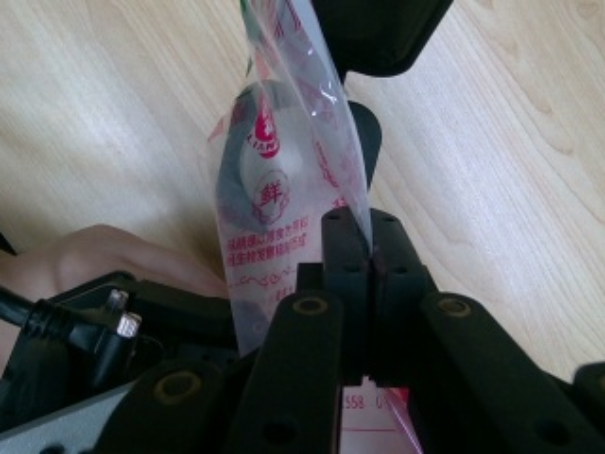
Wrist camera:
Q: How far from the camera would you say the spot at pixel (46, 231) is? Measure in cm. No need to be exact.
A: 29
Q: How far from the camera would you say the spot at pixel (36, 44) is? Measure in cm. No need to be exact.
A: 27
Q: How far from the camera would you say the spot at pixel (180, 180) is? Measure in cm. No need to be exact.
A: 28
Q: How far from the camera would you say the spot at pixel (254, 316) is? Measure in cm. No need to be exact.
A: 17
